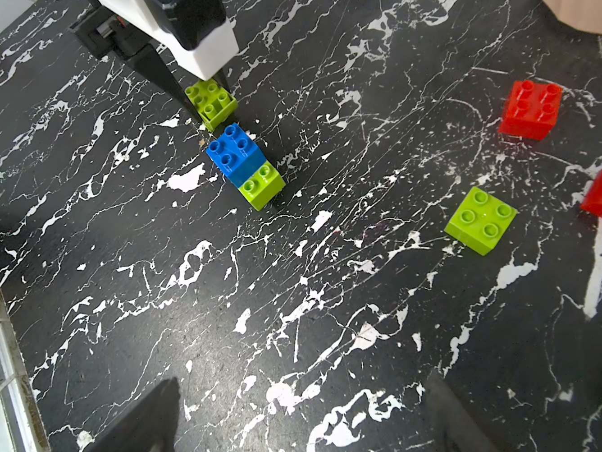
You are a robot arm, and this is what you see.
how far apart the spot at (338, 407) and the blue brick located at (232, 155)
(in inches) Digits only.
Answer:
7.1
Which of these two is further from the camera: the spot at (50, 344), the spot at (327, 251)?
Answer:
spot at (50, 344)
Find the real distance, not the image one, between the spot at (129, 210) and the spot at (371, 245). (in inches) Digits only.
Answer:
9.4
